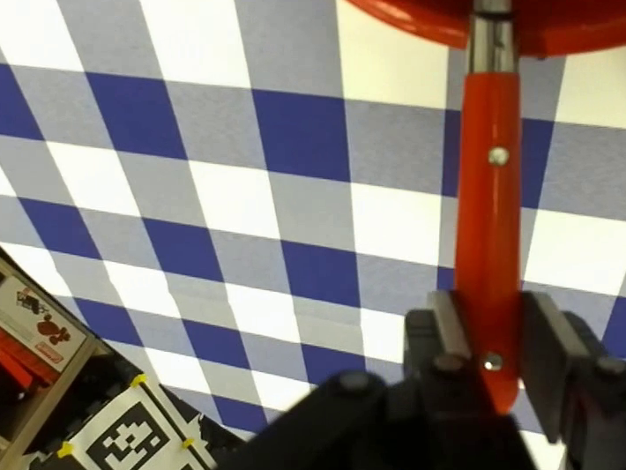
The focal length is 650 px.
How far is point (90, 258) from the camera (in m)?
0.396
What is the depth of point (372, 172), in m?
0.280
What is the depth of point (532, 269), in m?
0.293
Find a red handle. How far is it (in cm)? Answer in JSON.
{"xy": [488, 272], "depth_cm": 15.6}
